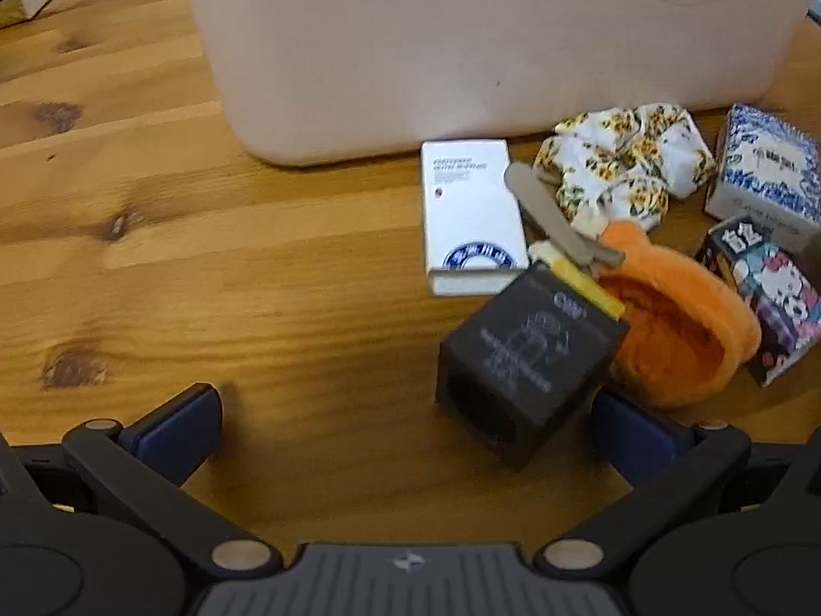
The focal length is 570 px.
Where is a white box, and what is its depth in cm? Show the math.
Pixel: (473, 220)
Edges: (424, 220), (520, 215)
Size in pixels = sqrt((520 - 424)^2 + (220 - 215)^2) = 96 px
Physical size: about 3.2 cm
Depth = focal length * physical size / size in pixels = 570 * 3.2 / 96 = 19.0 cm
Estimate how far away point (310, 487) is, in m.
0.142
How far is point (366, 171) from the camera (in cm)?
21.9
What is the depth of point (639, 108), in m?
0.213
